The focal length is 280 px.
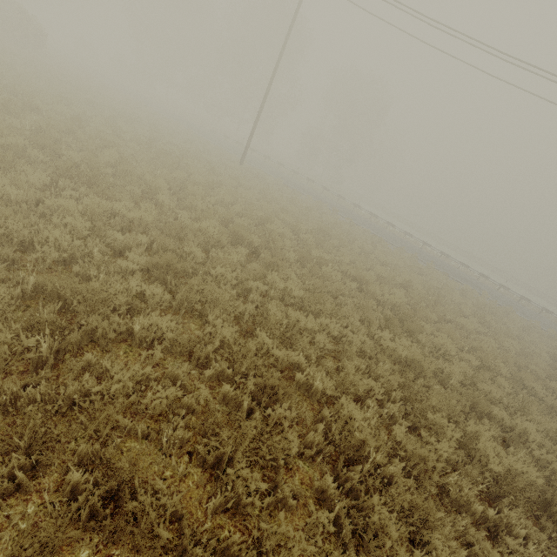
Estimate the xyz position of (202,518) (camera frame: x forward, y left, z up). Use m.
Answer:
(2.79, 0.76, -2.40)

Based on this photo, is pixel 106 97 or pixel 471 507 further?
pixel 106 97

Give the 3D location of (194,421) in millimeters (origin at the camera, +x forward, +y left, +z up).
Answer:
(3572, 1077, -1836)

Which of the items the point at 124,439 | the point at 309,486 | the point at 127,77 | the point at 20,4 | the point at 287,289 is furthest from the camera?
the point at 127,77

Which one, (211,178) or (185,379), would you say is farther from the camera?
(211,178)

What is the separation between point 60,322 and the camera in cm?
360

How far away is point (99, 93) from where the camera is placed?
19844 mm

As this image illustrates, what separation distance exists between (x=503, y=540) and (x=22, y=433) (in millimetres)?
5950

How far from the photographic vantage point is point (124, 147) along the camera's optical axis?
1184 centimetres

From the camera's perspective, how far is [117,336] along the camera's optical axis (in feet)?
13.6

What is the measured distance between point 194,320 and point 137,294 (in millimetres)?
1133

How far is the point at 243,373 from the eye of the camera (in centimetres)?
437

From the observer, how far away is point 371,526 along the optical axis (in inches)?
121

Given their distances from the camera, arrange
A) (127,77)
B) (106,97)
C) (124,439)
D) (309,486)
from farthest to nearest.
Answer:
(127,77) > (106,97) > (309,486) > (124,439)

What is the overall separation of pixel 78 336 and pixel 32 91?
14.7 metres

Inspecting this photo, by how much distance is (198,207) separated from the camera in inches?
341

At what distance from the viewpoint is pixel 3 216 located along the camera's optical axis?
4469mm

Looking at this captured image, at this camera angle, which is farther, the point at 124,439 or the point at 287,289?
the point at 287,289

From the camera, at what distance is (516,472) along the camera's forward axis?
15.7ft
